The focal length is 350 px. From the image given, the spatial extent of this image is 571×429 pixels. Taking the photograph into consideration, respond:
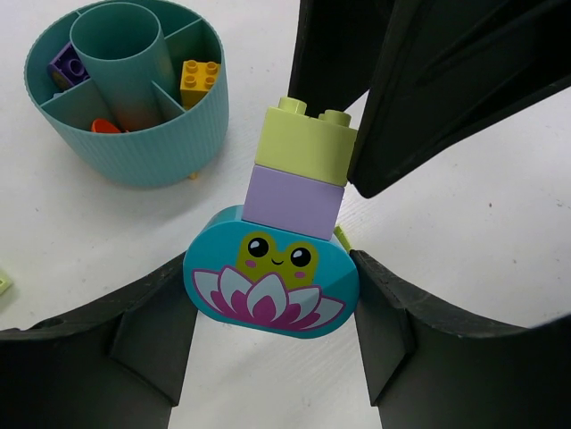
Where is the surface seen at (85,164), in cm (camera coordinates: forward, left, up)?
(33.5, 19.6, 5.4)

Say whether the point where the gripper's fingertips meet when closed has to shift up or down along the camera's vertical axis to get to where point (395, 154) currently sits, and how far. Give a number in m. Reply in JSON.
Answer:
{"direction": "up", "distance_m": 0.036}

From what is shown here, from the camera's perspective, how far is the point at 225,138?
0.358 metres

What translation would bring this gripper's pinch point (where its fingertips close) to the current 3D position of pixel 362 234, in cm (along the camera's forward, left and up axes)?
(17.3, -7.5, 0.2)

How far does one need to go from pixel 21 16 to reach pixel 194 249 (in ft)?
1.586

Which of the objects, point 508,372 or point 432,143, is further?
point 432,143

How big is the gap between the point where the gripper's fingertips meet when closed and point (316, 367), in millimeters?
161

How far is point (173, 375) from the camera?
111 mm

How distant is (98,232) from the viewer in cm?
30.7

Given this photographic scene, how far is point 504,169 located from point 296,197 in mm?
339

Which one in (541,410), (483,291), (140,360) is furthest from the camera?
(483,291)

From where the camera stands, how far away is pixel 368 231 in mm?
324

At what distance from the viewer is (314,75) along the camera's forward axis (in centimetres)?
13.9

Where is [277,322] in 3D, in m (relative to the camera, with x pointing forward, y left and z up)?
(0.126, 0.004, -0.037)

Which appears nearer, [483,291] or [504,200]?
[483,291]

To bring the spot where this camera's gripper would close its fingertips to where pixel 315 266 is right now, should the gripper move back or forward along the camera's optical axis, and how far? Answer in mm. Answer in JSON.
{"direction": "back", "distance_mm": 29}

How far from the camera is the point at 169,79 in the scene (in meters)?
0.278

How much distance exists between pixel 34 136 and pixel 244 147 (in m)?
0.209

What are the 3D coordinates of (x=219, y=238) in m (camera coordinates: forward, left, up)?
(0.116, 0.023, -0.006)

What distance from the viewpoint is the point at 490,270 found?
12.39 inches

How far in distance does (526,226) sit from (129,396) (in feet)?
1.224

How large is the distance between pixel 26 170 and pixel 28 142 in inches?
1.29

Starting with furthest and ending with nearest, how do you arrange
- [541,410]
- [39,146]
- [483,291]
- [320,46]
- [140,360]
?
[39,146]
[483,291]
[320,46]
[140,360]
[541,410]

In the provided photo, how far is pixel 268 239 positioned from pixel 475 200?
0.301m

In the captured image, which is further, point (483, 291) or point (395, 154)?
point (483, 291)

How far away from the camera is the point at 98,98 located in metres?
0.272

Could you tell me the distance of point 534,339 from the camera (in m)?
0.041
